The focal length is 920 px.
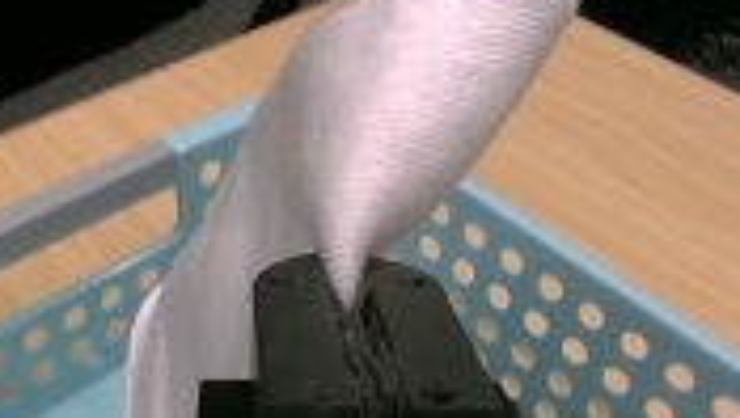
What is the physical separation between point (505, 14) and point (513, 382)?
228mm

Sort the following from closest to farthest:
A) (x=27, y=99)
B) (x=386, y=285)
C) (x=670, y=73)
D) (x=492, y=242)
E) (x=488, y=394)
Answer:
(x=488, y=394) → (x=386, y=285) → (x=492, y=242) → (x=670, y=73) → (x=27, y=99)

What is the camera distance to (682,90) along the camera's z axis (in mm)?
520

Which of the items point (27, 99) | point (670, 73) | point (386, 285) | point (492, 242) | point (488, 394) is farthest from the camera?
point (27, 99)

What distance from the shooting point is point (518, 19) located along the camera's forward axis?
10.2 cm

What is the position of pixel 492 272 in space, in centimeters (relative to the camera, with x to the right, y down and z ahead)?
(3.8, 2.1, 30.2)

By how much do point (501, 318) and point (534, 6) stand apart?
0.215 meters

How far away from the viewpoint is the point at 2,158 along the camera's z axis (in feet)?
1.365

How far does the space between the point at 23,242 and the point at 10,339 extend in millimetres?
35

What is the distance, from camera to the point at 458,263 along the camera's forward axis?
12.28 inches

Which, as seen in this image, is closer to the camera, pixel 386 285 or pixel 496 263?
pixel 386 285

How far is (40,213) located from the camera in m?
0.267

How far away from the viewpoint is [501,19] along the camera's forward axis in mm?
102

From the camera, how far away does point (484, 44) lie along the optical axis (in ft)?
0.339

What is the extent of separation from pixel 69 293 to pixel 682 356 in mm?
186

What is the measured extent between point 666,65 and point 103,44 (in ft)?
2.885

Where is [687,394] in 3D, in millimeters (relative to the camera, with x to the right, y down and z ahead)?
(88, 52, 266)

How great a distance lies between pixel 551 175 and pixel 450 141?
1.144 feet

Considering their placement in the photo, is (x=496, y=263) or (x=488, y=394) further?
(x=496, y=263)

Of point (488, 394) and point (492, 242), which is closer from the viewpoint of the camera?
point (488, 394)

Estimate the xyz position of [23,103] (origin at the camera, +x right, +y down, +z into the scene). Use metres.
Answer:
(-0.419, -0.128, 1.079)

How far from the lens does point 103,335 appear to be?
0.309 meters

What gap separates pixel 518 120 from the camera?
0.480 meters
